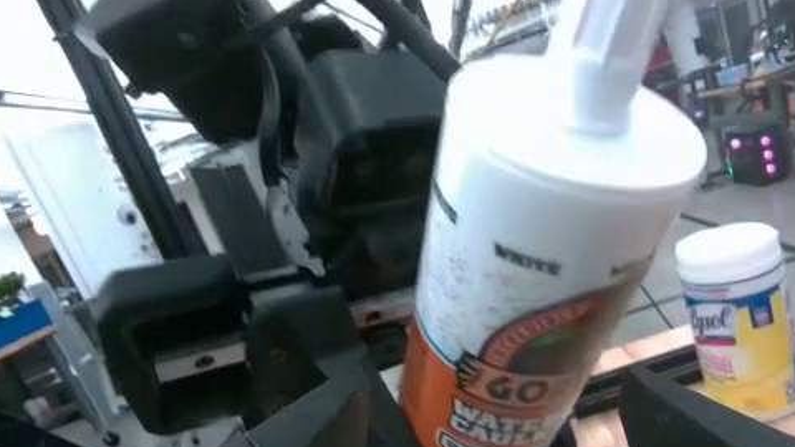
tool tip to the white nozzle located at x=605, y=33 (cm) = 7
